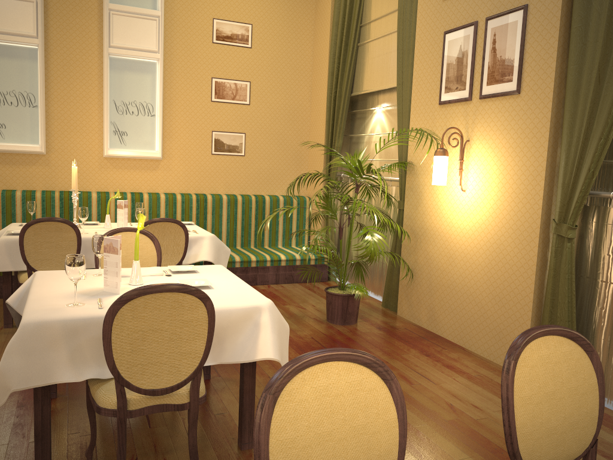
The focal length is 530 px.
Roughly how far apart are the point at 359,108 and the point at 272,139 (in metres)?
1.26

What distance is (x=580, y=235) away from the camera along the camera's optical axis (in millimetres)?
3575

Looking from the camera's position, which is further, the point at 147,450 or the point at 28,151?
the point at 28,151

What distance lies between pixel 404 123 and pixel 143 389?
3846 mm

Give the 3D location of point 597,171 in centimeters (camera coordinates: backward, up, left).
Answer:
(-334, 37, -183)

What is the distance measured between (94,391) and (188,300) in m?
0.61

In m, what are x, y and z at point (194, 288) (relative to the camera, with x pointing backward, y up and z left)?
(-2.10, -0.23, 0.44)

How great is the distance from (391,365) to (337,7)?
4.50 metres

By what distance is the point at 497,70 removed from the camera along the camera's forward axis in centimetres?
400

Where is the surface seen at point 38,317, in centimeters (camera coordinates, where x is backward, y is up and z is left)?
(-221, -36, 111)

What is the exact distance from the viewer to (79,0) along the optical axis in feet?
19.3

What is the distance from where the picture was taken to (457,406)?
3270 millimetres

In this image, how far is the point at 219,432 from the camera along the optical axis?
282 centimetres

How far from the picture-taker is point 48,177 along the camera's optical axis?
5.99 meters

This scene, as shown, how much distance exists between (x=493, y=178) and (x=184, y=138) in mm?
3911

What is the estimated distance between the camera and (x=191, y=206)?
21.3ft

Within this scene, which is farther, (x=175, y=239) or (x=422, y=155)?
(x=422, y=155)

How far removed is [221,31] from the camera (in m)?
6.55

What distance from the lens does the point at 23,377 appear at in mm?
2111

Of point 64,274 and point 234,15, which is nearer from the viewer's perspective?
point 64,274

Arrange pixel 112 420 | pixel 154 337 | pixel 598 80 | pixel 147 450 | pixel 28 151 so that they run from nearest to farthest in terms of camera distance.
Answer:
pixel 154 337, pixel 147 450, pixel 112 420, pixel 598 80, pixel 28 151

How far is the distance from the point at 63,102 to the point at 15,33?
2.65 ft

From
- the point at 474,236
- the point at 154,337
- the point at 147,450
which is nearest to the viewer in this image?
the point at 154,337
